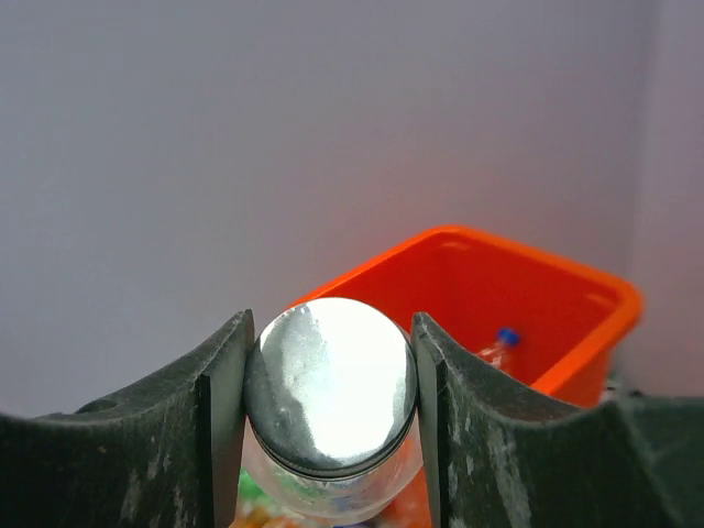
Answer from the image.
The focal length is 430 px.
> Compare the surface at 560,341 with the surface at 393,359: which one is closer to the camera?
the surface at 393,359
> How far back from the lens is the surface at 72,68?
52.4 cm
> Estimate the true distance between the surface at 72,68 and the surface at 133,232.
22.0 cm
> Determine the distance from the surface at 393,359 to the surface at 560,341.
43.8 cm
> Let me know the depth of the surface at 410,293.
60.4 cm
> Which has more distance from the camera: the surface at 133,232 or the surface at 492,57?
the surface at 133,232
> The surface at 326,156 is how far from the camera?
61.0 cm
